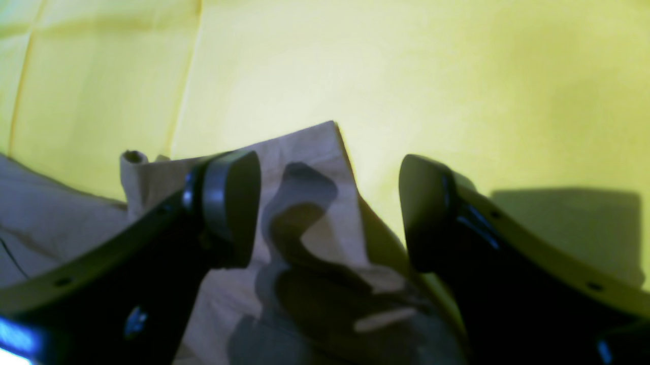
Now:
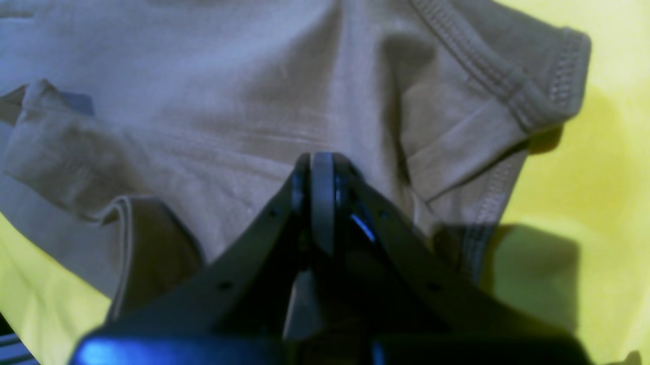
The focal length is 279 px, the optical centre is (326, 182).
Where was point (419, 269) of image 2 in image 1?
on the gripper
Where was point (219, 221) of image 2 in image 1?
out of view
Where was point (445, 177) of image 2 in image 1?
out of view
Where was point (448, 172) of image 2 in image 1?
out of view
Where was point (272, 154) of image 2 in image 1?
out of view
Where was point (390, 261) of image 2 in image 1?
on the gripper
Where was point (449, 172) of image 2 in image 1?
out of view
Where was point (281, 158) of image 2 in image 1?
out of view
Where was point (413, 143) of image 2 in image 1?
out of view
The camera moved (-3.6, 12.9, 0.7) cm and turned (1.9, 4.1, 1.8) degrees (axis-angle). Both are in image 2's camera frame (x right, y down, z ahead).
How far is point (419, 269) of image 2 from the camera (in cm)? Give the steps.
In image 1: it moves with the camera, so can't triangulate
Depth ≈ 6.4 cm
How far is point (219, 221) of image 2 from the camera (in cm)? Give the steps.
In image 1: out of view, so can't triangulate
Depth ≈ 14.0 cm
